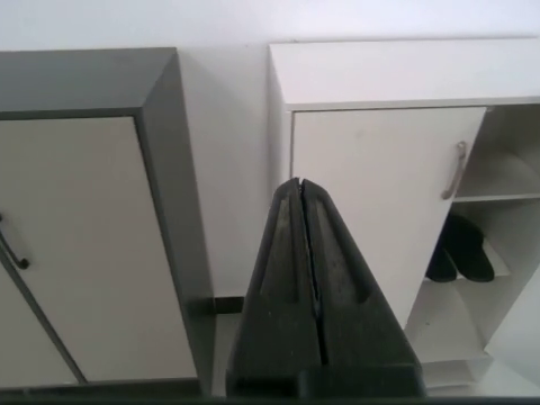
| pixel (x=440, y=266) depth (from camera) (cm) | 84.3 |
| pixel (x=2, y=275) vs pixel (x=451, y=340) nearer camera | pixel (x=2, y=275) |
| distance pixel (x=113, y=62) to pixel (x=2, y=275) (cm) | 42.3 |
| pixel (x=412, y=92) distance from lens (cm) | 52.8 |
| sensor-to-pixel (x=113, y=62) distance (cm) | 65.3 |
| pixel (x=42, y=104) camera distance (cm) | 50.2 |
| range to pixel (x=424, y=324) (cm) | 99.5 |
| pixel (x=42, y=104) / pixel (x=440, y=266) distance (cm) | 82.5 |
